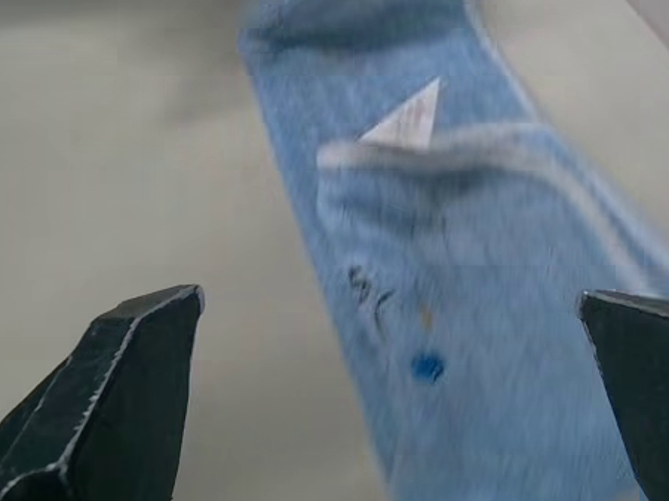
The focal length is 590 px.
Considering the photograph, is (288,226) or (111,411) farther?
(288,226)

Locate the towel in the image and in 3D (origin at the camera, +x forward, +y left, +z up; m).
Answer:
(473, 255), at (0.226, -0.054, -0.002)

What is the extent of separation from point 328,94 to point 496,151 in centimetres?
7.7

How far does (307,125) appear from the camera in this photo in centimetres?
24.9

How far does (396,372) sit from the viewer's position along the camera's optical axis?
20.5cm

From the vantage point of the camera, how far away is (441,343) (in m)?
0.211

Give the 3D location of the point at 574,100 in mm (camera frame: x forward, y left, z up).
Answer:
(267, -111, 70)

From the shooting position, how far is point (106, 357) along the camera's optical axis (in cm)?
7.0

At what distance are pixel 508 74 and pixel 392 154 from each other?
0.246ft

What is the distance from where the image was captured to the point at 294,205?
232 millimetres

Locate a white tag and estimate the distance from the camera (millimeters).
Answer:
[408, 120], 253 millimeters

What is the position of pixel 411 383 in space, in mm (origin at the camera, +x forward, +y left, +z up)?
(204, -27, -46)

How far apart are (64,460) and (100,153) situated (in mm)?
199

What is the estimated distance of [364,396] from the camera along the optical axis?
0.201 metres

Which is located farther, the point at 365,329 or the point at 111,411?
the point at 365,329

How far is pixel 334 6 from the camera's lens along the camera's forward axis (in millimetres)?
277

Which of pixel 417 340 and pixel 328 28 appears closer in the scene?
pixel 417 340

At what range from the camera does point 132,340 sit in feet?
0.240
